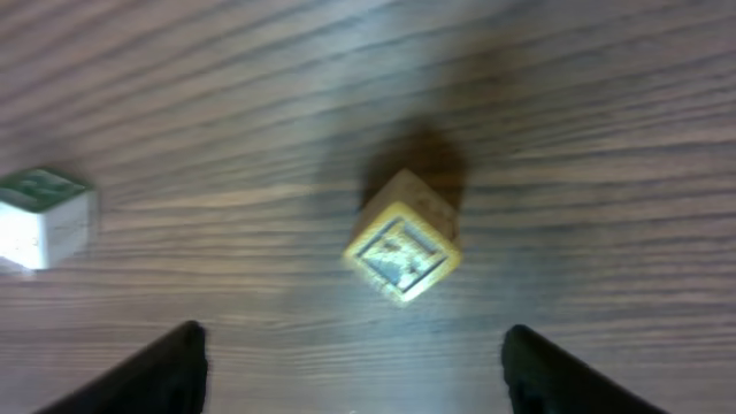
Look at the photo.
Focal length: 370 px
range to pixel [68, 298] = 8.2 inches
pixel [618, 305] range from camera = 6.0 inches
line length pixel [618, 305] to pixel [68, 305] = 11.0 inches
